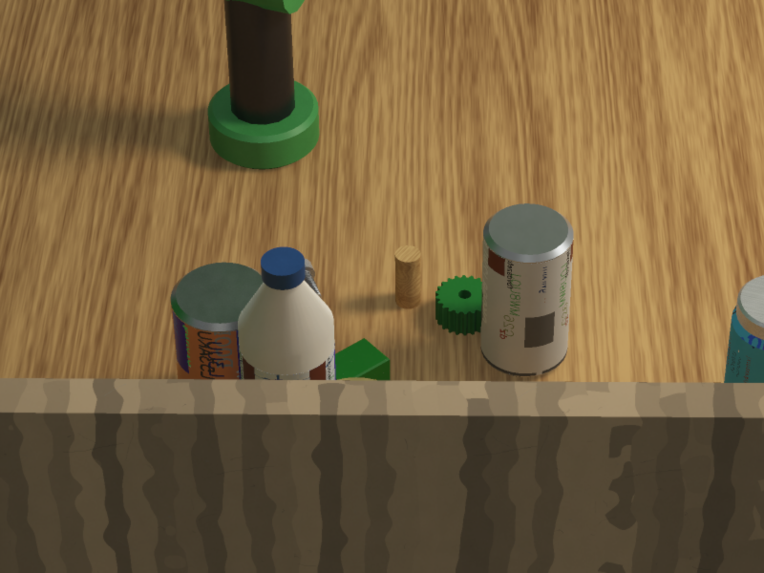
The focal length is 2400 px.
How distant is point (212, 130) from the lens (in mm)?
2002

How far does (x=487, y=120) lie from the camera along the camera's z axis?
80.59 inches

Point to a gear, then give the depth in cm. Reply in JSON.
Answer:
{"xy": [459, 305], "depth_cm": 183.8}

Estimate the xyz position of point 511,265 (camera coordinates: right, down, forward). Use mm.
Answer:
(93, -16, 1734)

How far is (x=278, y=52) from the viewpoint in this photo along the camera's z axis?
1.947m

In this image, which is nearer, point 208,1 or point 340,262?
point 340,262

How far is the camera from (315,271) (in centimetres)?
190.3

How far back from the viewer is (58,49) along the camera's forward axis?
2131mm

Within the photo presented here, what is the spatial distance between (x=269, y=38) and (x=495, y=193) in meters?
0.224

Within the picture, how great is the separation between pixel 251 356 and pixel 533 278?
0.223 metres

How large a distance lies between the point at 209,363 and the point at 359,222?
274 mm

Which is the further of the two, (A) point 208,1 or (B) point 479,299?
(A) point 208,1

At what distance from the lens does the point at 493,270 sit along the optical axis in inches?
68.93

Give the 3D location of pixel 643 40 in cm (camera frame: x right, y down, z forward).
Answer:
(23.2, -21.8, 213.1)

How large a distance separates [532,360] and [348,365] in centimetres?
14.2

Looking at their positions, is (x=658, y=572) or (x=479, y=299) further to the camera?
(x=479, y=299)

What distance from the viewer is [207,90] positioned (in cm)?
208.4

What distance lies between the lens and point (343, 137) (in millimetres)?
2031
